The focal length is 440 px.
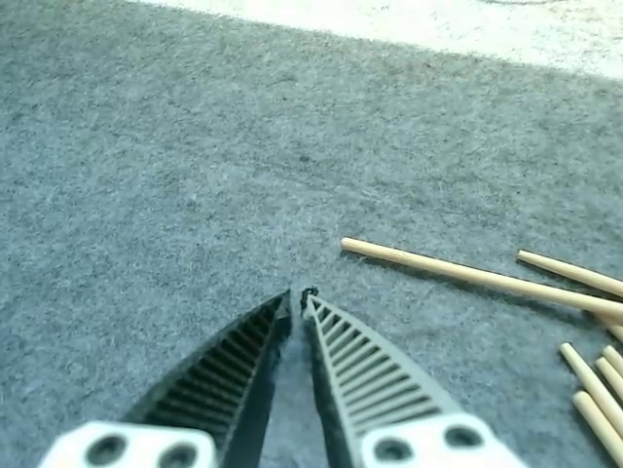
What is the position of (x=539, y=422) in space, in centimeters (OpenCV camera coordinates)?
(8.1, 6.7, 15.6)

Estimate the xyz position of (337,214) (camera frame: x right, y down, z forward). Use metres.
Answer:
(0.013, -0.009, 0.212)

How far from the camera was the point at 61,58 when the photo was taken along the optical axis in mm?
312

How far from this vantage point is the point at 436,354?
0.567ft

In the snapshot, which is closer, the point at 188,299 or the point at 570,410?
the point at 570,410

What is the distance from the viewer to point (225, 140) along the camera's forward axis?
24.8cm

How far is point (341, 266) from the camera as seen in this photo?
0.198m

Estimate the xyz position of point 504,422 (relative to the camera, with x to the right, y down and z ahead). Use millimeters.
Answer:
(69, 67, 157)

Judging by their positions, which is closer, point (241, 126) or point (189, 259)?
point (189, 259)

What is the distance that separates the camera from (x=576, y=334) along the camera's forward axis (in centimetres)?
16.8

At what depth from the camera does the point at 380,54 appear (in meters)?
0.263

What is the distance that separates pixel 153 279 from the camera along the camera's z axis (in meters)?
0.212

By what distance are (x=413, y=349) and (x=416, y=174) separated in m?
0.086

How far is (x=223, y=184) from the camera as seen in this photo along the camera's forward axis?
0.764 feet

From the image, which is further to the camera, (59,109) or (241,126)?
(59,109)

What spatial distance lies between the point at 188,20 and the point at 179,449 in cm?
31.0

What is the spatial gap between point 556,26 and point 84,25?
1.054 feet

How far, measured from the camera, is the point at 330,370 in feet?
0.330

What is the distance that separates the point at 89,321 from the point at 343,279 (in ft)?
0.394

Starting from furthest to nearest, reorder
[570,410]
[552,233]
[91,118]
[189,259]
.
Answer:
[91,118]
[189,259]
[552,233]
[570,410]

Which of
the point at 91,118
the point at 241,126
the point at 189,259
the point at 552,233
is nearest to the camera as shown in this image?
the point at 552,233

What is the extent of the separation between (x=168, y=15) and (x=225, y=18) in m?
0.045

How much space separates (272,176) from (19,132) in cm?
17.7
